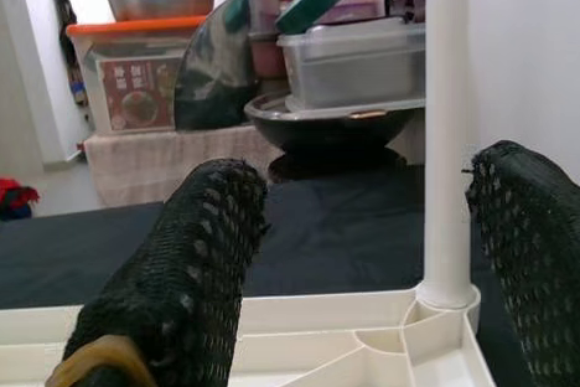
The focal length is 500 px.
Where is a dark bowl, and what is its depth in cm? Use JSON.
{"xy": [387, 123], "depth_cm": 82.1}
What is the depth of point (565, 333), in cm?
6.6
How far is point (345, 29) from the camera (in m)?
0.79
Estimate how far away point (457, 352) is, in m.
0.35
